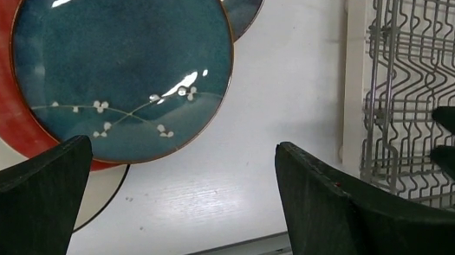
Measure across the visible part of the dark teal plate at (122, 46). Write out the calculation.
Actual size ≈ 21.0 cm
Edge pixels: (23, 0), (221, 100)
Size in pixels = √((221 - 23)² + (100 - 0)²) = 222 px
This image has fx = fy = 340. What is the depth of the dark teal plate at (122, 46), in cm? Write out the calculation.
Distance = focal length × actual size / size in pixels = 340 × 21.0 / 222 = 32.2 cm
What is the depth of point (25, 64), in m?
0.298
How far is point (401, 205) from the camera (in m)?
0.078
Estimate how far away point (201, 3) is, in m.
0.351
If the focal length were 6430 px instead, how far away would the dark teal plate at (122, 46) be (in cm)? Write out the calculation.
Distance = focal length × actual size / size in pixels = 6430 × 21.0 / 222 = 608.2 cm
